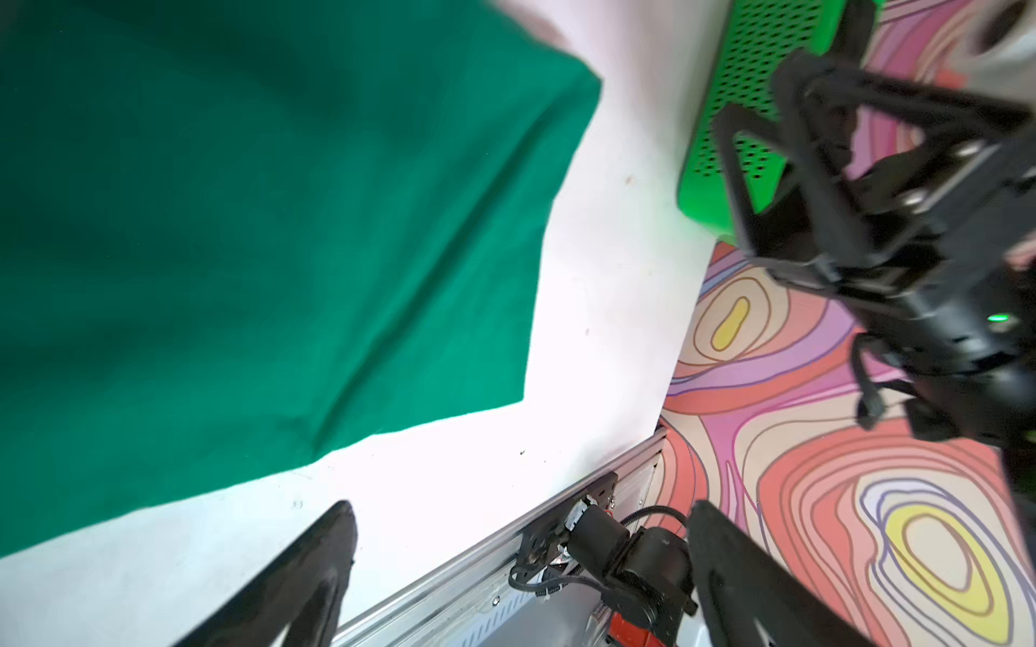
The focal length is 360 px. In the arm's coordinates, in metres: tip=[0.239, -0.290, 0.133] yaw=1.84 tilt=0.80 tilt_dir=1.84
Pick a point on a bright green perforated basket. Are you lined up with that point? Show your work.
Bright green perforated basket: pixel (758, 65)
Spot straight below the gripper: (324, 343)
Error right in the image ≈ 0.396 m
Error up in the image ≈ 0.135 m
Image right, in the arm's axes = (cos(yaw), sin(yaw)) = (cos(1.84), sin(1.84)) = (-0.266, 0.964)
Image up, in the arm's axes = (-sin(yaw), cos(yaw)) = (-0.964, -0.266)
Move = error right * image right + error up * image up = 0.396 * (-0.266, 0.964) + 0.135 * (-0.964, -0.266) = (-0.235, 0.346) m
New position = tip + move = (0.239, -0.290) + (-0.235, 0.346) = (0.004, 0.056) m
Distance to move = sqrt((-0.235)^2 + 0.346^2) = 0.418 m
Lined up (within 0.02 m)? 0.418 >= 0.02, so no
